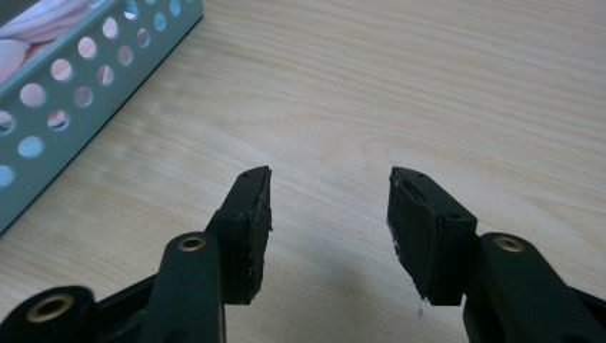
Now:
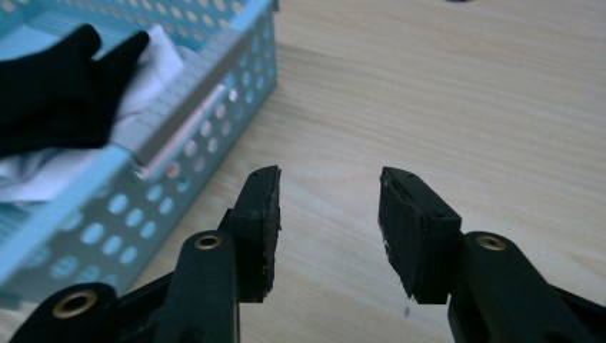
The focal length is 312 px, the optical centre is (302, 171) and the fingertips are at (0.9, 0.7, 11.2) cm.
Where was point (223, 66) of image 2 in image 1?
out of view
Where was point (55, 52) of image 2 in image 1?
out of view
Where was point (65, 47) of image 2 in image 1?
out of view
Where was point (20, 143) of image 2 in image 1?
out of view
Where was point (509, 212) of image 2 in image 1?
[465, 154]
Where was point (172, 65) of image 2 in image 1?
out of view
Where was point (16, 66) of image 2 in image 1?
out of view
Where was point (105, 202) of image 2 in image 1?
out of view
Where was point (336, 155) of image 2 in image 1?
[268, 94]
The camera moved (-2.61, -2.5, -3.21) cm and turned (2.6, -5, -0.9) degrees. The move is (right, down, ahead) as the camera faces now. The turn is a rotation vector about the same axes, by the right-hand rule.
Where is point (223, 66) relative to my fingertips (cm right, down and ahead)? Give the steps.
Same point in image 1: out of view, so can't triangulate
Depth by eye ~ 14.6 cm
Right of the camera = (x - centre x) * depth / focal length = (223 - 302) * 14.6 / 312 = -3.7 cm
Down from the camera = (y - centre y) * depth / focal length = (66 - 171) * 14.6 / 312 = -4.9 cm
From the fingertips = (right, down, depth) - fingertips = (-3.7, -4.9, 14.6) - (0.9, 0.7, 11.2) = (-4.6, -5.6, 3.4) cm
Is that point where the fingertips would close? no
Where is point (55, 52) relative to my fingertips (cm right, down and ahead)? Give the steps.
Same point in image 1: out of view, so can't triangulate
Depth by eye ~ 20.0 cm
Right of the camera ~ -16.0 cm
Down from the camera ~ -7.7 cm
From the fingertips = (right, down, depth) - fingertips = (-16.0, -7.7, 20.0) - (0.9, 0.7, 11.2) = (-16.9, -8.4, 8.8) cm
Is that point where the fingertips would close? no
